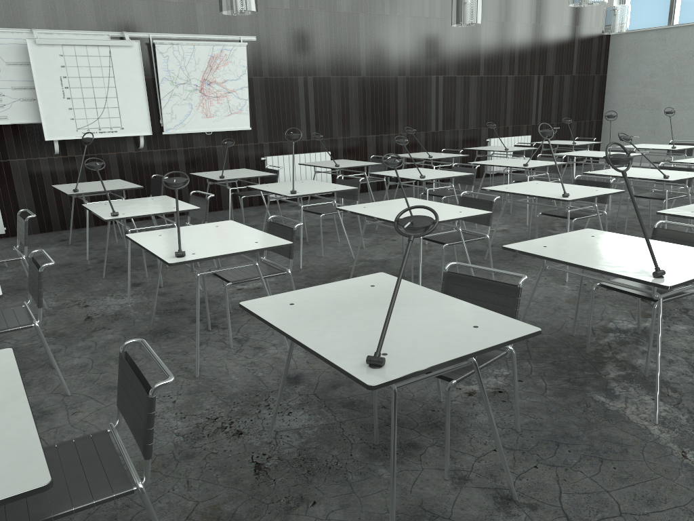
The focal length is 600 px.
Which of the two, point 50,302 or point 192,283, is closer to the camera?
point 50,302

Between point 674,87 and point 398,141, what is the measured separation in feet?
25.2

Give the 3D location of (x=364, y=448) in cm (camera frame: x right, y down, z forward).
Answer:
(7, 79, 253)

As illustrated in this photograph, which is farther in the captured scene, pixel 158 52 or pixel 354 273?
pixel 158 52

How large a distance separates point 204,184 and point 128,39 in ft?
6.52

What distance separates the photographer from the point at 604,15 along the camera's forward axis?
29.0 feet

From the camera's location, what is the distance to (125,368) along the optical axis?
5.96 feet

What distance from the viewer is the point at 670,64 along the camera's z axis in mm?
11100

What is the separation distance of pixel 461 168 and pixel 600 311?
9.89 ft

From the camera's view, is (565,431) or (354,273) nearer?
(565,431)

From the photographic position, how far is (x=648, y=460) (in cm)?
238

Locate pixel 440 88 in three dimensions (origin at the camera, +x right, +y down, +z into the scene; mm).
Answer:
(1542, -2844, 9948)

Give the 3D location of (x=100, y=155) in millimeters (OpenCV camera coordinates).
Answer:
(-2994, -1281, 7303)

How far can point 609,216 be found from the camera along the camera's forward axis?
7.07 metres

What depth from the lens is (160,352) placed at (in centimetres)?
356

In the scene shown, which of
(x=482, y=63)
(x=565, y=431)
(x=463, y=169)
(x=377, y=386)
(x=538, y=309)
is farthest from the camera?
(x=482, y=63)

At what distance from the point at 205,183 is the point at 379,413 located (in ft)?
19.5

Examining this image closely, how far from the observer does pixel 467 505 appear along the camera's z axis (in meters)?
2.16

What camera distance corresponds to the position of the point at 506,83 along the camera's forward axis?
10733 mm

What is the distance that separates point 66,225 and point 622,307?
6202mm

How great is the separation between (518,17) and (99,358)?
9.68m

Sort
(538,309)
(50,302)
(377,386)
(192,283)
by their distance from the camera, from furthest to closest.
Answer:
(192,283)
(50,302)
(538,309)
(377,386)

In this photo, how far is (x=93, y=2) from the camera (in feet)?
22.8
